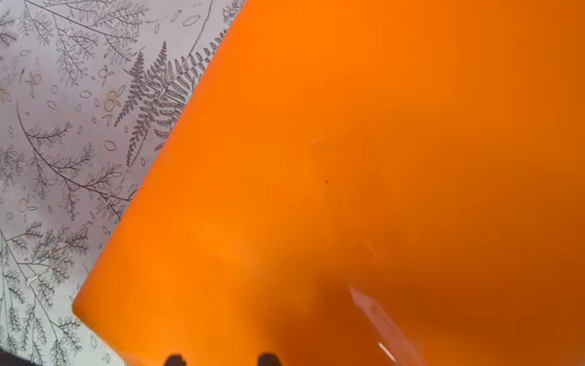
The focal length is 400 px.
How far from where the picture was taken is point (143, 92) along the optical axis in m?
0.244

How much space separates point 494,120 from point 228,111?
77mm

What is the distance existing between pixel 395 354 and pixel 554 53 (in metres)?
0.082

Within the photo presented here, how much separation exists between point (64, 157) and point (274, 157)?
0.197 metres

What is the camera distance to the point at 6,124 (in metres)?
0.276

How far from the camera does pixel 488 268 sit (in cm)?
11.1

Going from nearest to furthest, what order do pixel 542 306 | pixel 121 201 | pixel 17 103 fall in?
pixel 542 306
pixel 121 201
pixel 17 103

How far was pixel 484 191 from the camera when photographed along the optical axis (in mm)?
113

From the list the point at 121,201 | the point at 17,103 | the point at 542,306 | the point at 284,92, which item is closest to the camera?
the point at 542,306

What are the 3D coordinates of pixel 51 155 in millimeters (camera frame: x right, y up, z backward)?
(-170, 18, -258)

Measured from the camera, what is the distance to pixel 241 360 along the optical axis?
0.403 feet

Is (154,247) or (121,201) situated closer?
(154,247)

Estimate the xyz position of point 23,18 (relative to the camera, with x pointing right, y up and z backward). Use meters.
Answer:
(-0.219, 0.126, -0.288)

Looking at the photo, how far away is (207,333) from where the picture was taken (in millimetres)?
126

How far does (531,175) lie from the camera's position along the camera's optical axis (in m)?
0.111

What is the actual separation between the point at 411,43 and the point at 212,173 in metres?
0.071

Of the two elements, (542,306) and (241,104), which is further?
(241,104)

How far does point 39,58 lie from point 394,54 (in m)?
0.276

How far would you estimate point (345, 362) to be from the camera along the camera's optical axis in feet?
0.380

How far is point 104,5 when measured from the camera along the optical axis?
10.44 inches

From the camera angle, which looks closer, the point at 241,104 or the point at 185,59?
the point at 241,104

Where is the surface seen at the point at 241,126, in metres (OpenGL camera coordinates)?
(-0.018, 0.018, -0.134)

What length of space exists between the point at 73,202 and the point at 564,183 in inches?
9.81
